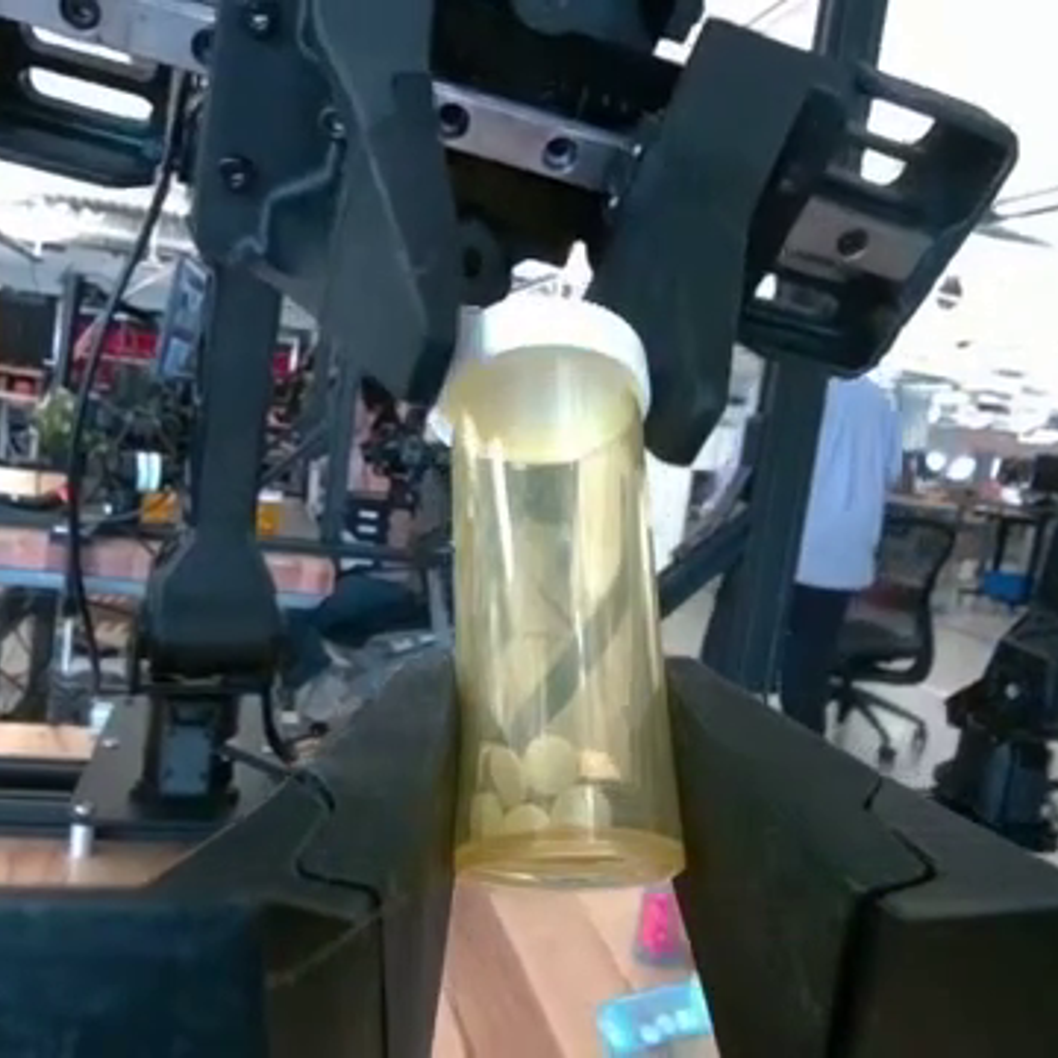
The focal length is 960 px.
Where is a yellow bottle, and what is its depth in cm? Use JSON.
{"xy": [551, 636], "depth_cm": 9.6}
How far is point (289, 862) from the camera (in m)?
0.06
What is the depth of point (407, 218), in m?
0.13
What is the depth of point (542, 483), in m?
0.10
